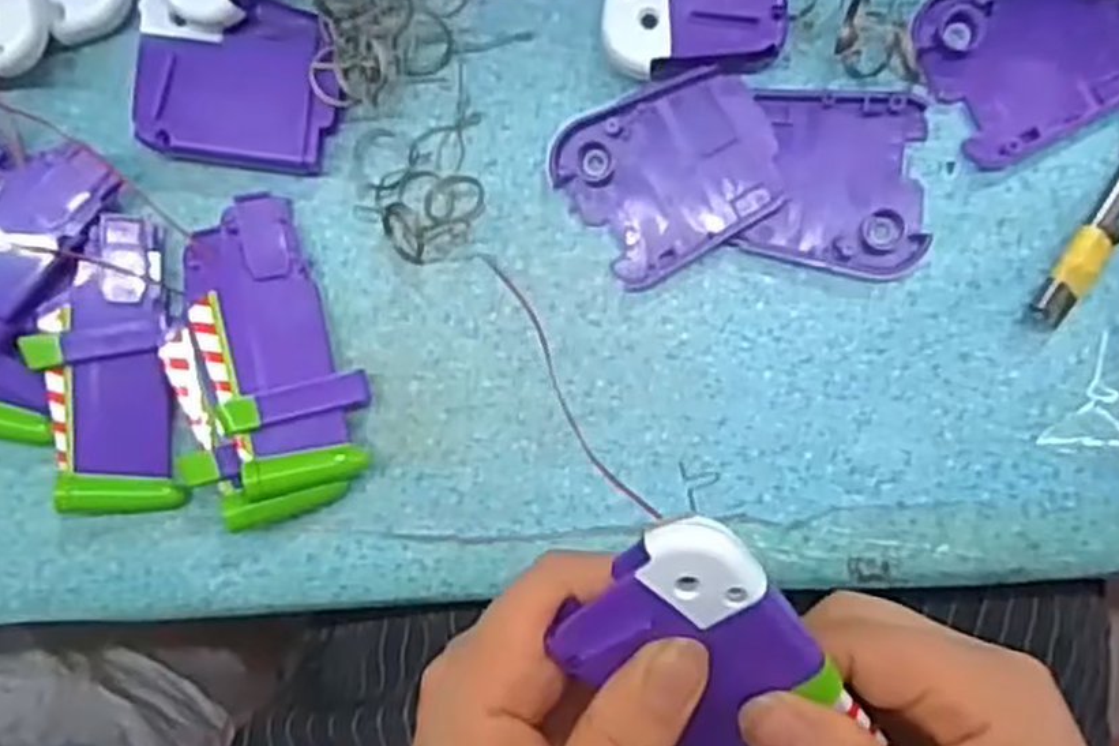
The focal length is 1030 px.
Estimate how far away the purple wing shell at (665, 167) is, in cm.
31.3
